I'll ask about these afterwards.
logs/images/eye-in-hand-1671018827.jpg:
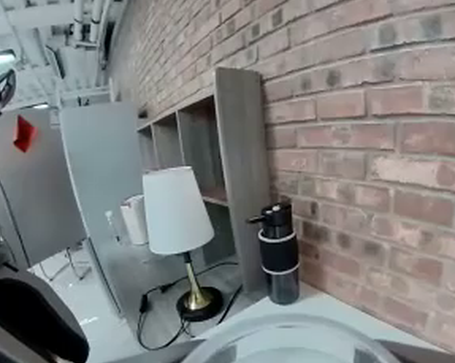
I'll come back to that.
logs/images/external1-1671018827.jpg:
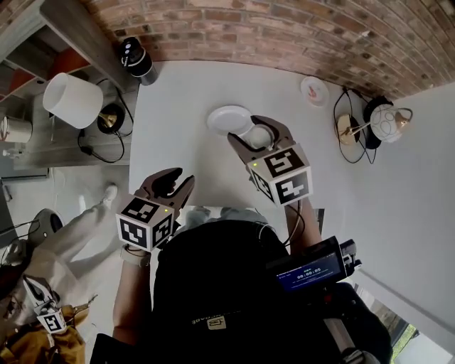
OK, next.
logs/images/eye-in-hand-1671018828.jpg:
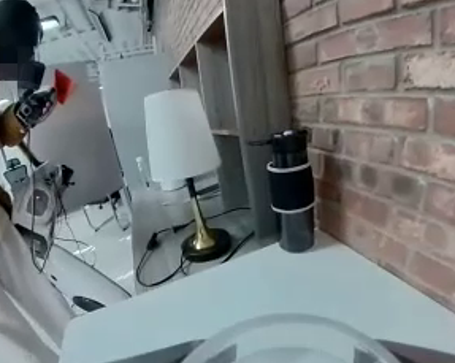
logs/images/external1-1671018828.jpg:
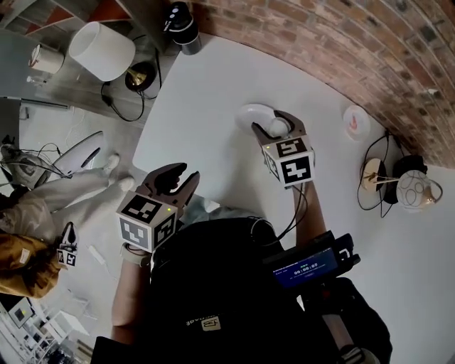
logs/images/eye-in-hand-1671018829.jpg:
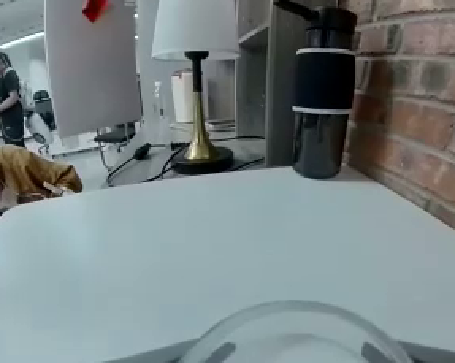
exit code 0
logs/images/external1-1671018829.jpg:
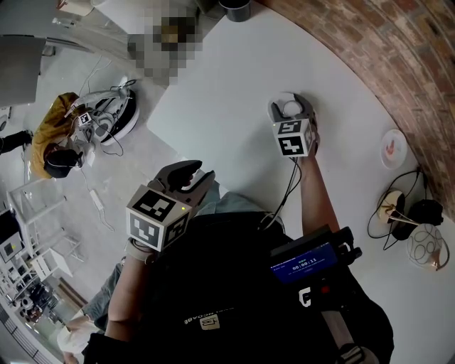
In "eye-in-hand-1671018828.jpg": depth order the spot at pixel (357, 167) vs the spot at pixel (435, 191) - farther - The spot at pixel (357, 167).
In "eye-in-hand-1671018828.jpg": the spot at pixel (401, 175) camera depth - 12.0in.
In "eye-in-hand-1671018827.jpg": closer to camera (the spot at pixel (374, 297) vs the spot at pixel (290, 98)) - The spot at pixel (374, 297).
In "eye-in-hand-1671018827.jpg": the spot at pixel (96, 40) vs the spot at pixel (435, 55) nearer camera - The spot at pixel (435, 55).
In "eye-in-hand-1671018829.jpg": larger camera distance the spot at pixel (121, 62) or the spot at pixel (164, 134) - The spot at pixel (121, 62).
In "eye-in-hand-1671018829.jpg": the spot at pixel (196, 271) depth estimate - 7.6in.
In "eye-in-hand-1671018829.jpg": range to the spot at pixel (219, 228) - 9.8in.
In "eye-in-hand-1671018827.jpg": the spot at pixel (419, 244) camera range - 12.7in.
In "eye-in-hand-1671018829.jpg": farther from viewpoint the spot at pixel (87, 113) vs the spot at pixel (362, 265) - The spot at pixel (87, 113).
